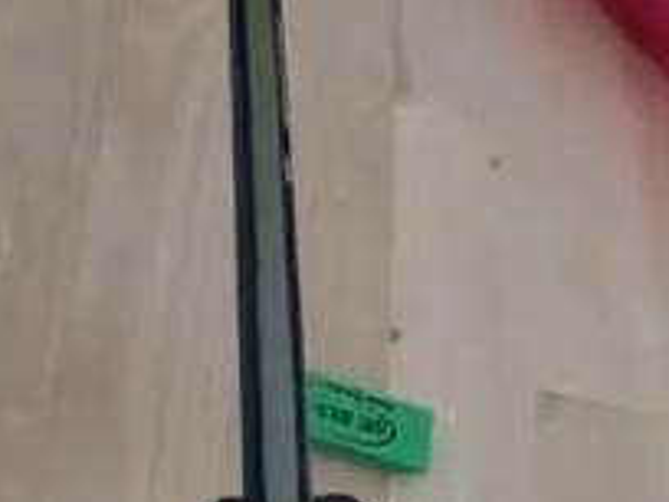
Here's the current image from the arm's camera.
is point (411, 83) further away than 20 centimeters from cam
Yes.
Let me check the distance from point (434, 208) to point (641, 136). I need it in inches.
4.0 inches.
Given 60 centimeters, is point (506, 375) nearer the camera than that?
Yes.
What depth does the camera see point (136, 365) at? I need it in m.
0.277 meters.
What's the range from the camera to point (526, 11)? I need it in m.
0.421 meters.
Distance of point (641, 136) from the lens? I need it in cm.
40.7 centimeters.
